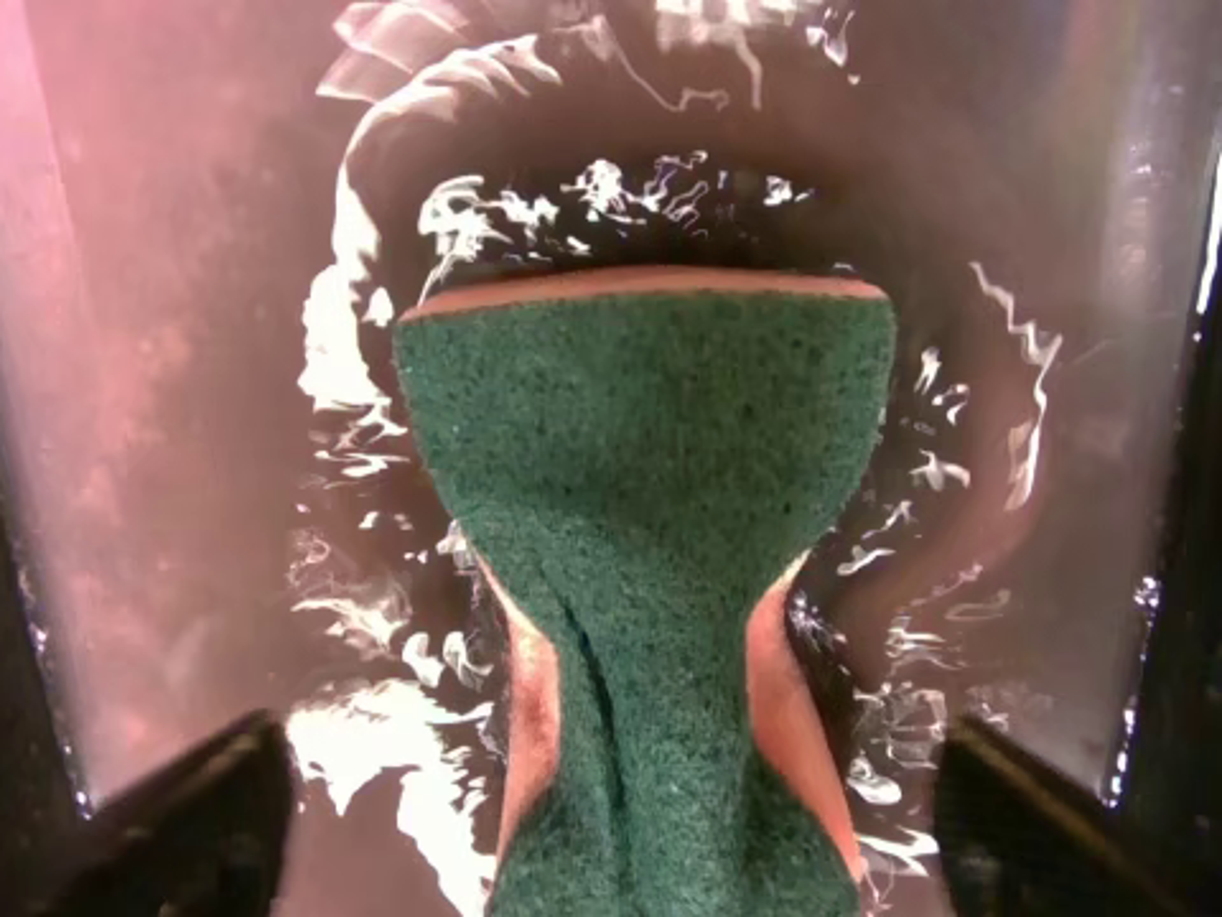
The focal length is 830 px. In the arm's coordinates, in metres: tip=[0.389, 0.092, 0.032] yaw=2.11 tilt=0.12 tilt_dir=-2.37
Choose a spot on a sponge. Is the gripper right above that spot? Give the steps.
Sponge: pixel (647, 421)
Where the gripper would land: (607, 744)
Error right in the picture ≈ 0.004 m
Error up in the picture ≈ 0.038 m
Picture right, in the arm's axes = (cos(yaw), sin(yaw)) = (cos(2.11), sin(2.11)) = (-0.513, 0.858)
Picture up, in the arm's axes = (-sin(yaw), cos(yaw)) = (-0.858, -0.513)
Move = error right × picture right + error up × picture up = 0.004 × (-0.513, 0.858) + 0.038 × (-0.858, -0.513) = (-0.035, -0.016) m
New position = tip + move = (0.389, 0.092) + (-0.035, -0.016) = (0.354, 0.076) m
Distance to move = √((-0.035)² + (-0.016)²) = 0.038 m
Lined up (within 0.02 m)? 0.038 ≥ 0.02, so no
